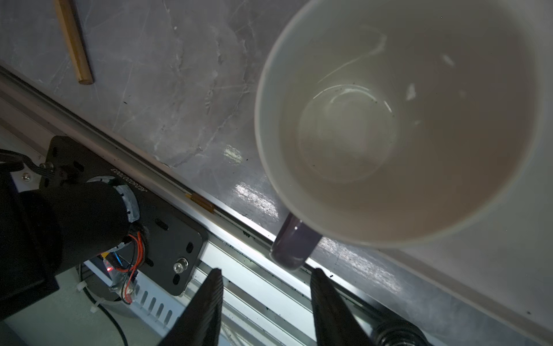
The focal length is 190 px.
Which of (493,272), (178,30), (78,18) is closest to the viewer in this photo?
(493,272)

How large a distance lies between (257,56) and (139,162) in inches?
6.05

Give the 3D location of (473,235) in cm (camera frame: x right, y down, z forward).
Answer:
(14.1, 4.4, 13.4)

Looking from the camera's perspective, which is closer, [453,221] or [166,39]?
[453,221]

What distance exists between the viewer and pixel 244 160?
0.17 meters

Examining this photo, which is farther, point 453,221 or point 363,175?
point 363,175

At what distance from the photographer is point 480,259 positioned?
0.13 m

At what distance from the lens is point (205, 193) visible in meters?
0.18

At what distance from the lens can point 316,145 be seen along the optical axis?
149mm

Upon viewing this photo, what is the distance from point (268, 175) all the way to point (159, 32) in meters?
0.19

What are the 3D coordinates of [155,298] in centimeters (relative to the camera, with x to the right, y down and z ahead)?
(-11.7, 12.7, 20.0)

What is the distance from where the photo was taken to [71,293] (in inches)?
8.83

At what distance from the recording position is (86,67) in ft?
0.64

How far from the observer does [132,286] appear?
20.0cm

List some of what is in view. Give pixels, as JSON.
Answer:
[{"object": "lavender cup", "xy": [403, 119]}]

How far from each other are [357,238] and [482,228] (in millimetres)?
133

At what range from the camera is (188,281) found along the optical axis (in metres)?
0.19

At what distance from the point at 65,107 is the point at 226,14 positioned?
7.90 inches
